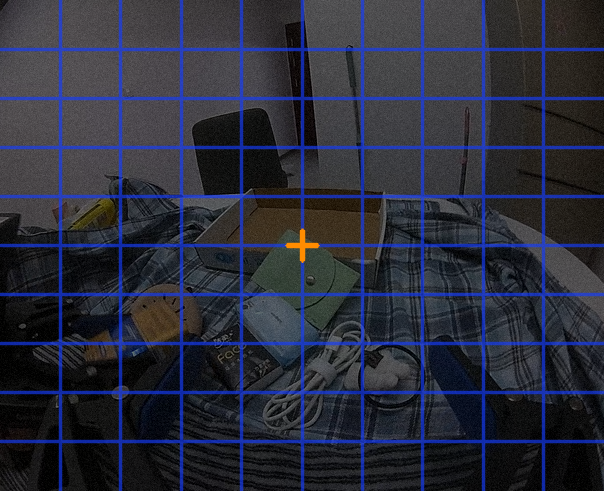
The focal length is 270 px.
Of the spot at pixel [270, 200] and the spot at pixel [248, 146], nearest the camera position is the spot at pixel [270, 200].
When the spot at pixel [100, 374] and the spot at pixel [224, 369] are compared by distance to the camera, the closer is the spot at pixel [100, 374].
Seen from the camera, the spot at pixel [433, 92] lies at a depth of 41.7 inches.
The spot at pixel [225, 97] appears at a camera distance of 95.8 inches.
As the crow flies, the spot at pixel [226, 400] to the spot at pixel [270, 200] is 14.1 inches.
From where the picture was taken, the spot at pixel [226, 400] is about 7.6 inches away.
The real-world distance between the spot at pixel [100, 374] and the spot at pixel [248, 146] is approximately 44.4 inches.
